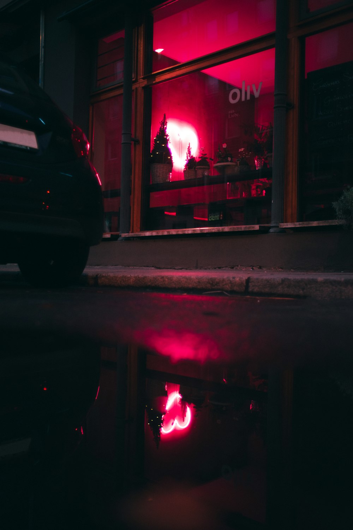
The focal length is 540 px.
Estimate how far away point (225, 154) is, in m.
8.391
